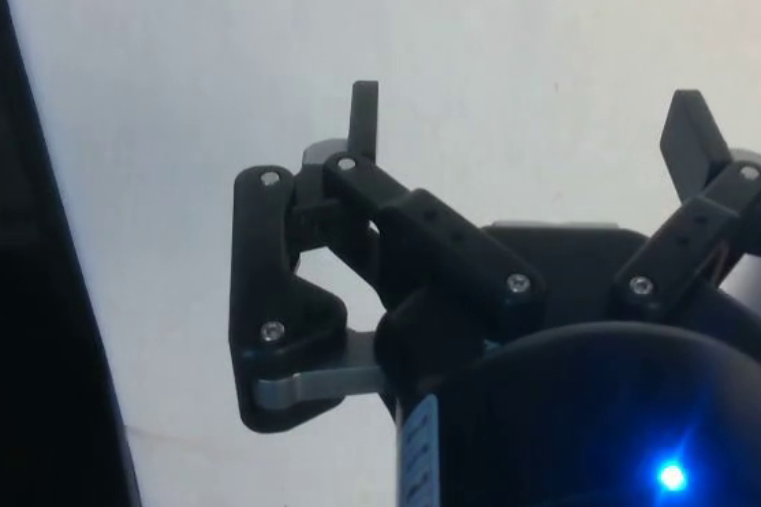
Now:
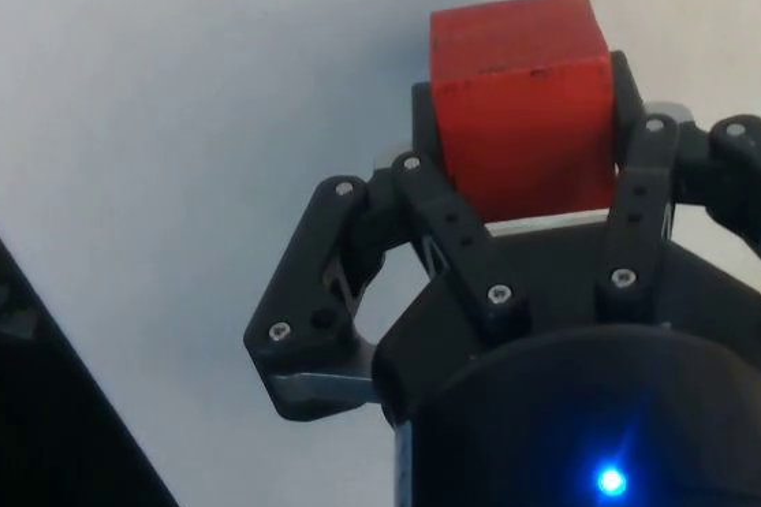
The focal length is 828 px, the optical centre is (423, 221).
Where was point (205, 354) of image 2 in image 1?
[190, 229]
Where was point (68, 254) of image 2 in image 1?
[97, 120]
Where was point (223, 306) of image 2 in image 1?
[222, 187]
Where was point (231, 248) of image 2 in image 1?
[248, 136]
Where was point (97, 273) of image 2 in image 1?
[118, 141]
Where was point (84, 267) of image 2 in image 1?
[107, 133]
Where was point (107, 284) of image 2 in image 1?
[123, 153]
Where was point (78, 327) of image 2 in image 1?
[79, 189]
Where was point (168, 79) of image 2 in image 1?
out of view
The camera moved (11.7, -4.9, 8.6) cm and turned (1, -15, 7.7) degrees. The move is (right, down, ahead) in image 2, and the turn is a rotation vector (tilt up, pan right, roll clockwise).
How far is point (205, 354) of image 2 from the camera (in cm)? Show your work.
Match in image 1: (190, 229)
Lens distortion: small
With the camera's turn undone = (190, 229) rotated by (-1, 15, -7.7) degrees = (416, 259)
Shift in x = 416 − 205 = 211 px
Pixels from centre = 416 − 423 = -7 px
Depth = (focal length × move right − pixels from centre × move ahead) / shift = (828 × 11.7 − (-7) × 8.6) / 211 = (9687.6 − (-60.2)) / 211 = 9747.8 / 211 = 46.2 cm
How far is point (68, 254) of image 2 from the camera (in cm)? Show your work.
Match in image 1: (97, 120)
Lens distortion: small
With the camera's turn undone = (97, 120) rotated by (-1, 15, -7.7) degrees = (320, 168)
Shift in x = 320 − 68 = 252 px
Pixels from centre = 320 − 423 = -103 px
Depth = (focal length × move right − pixels from centre × move ahead) / shift = (828 × 11.7 − (-103) × 8.6) / 252 = (9687.6 − (-885.8)) / 252 = 10573.4 / 252 = 42.0 cm
